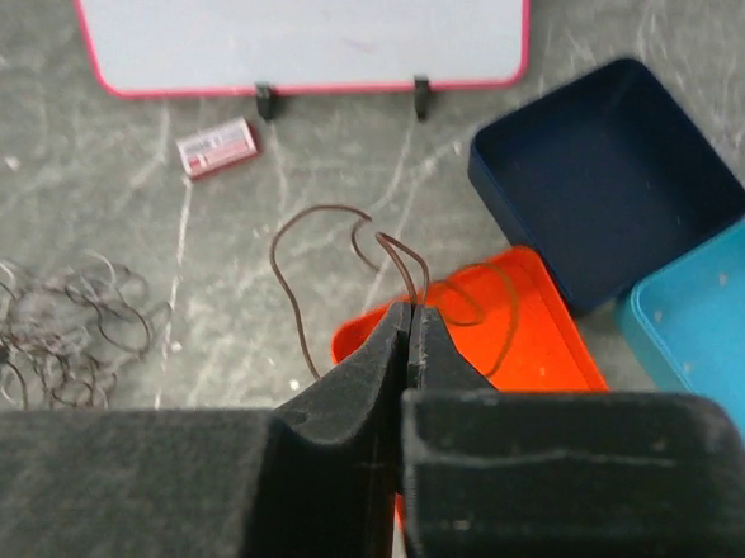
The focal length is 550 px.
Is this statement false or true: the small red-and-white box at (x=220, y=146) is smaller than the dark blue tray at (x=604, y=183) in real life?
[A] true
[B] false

A

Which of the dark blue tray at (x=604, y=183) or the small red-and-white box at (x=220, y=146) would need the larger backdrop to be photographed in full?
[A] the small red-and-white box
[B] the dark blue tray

B

